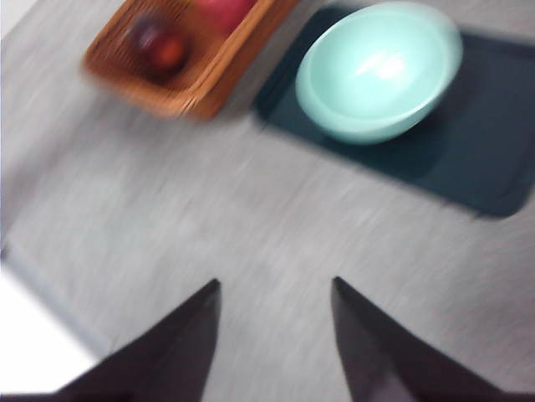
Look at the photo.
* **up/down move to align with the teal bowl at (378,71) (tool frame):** Up by 2.2 in.
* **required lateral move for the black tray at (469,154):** Right.
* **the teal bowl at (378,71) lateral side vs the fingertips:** Right.
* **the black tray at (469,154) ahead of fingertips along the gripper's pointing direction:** 7.8 in.
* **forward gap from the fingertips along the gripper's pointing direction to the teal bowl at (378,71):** 11.1 in.
